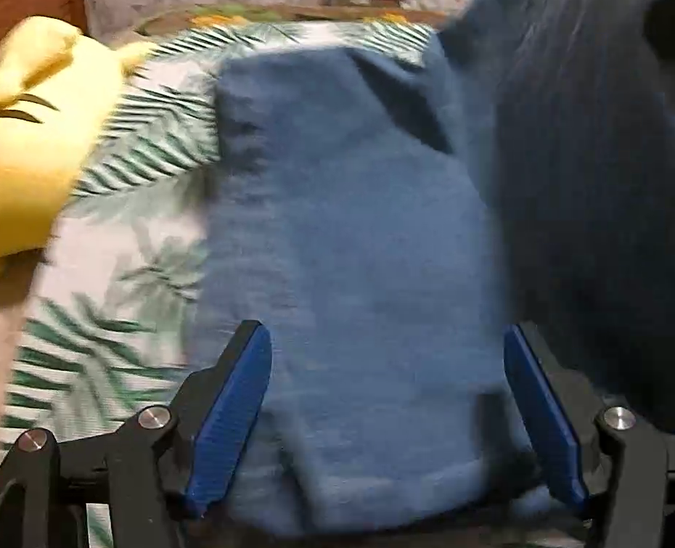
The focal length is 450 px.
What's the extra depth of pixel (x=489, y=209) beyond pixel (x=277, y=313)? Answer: Something like 3.1 centimetres.
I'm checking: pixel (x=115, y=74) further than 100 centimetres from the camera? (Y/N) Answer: N
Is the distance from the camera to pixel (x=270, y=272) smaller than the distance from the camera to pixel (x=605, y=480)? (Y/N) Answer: N
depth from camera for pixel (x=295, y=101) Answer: Close to 19.4 centimetres.
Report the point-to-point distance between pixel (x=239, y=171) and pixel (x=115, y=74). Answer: ~51.8 centimetres
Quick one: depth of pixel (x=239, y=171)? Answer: Roughly 18.6 centimetres from the viewpoint.
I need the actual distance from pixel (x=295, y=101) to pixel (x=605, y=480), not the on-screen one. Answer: The distance is about 18.7 centimetres.
